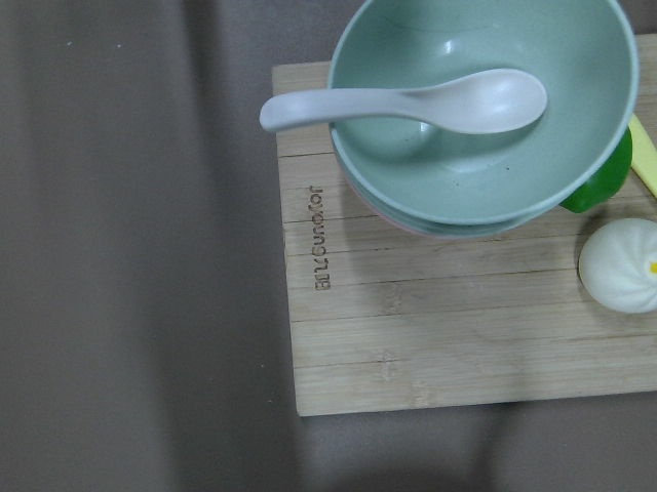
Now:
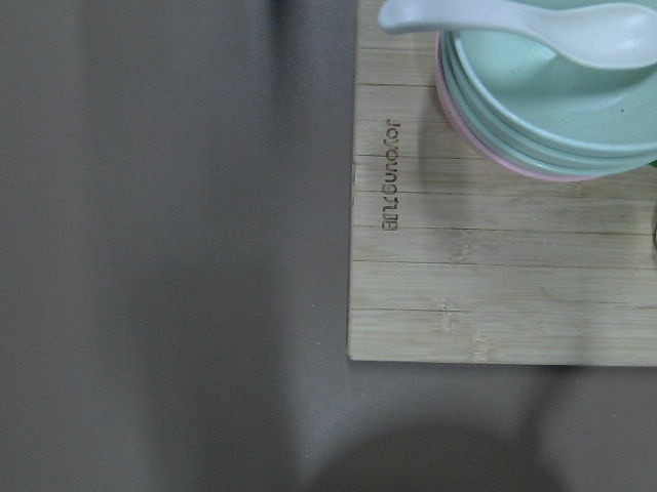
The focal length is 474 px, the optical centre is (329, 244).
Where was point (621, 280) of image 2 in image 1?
[551, 315]
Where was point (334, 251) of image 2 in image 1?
[275, 313]
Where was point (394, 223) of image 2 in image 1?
[327, 283]
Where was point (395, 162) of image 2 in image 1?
[322, 225]
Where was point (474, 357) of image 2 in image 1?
[417, 402]
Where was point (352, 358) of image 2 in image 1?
[301, 414]
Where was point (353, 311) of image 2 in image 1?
[297, 369]
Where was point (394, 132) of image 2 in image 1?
[318, 198]
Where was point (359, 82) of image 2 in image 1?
[280, 155]
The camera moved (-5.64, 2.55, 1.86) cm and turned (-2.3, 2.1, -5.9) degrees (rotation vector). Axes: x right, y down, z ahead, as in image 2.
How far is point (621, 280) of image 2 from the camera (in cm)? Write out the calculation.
Match in image 1: (551, 315)
Lens distortion: small
With the camera's turn undone = (551, 315) rotated by (2.3, -2.1, 5.9) degrees = (522, 316)
Shift in x = 522 - 621 = -99 px
Pixels from centre = 522 - 329 = 193 px
Depth = (focal length × move right - pixels from centre × move ahead) / shift = (474 × (-5.64) - 193 × 1.86) / (-99) = (-2673.36 - 358.98) / (-99) = -3032.34 / (-99) = 30.6 cm
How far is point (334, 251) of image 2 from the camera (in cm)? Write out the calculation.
Match in image 1: (275, 313)
Lens distortion: small
With the camera's turn undone = (275, 313) rotated by (2.3, -2.1, 5.9) degrees = (252, 287)
Shift in x = 252 - 334 = -82 px
Pixels from centre = 252 - 329 = -77 px
Depth = (focal length × move right - pixels from centre × move ahead) / shift = (474 × (-5.64) - (-77) × 1.86) / (-82) = (-2673.36 - (-143.22)) / (-82) = -2530.14 / (-82) = 30.9 cm
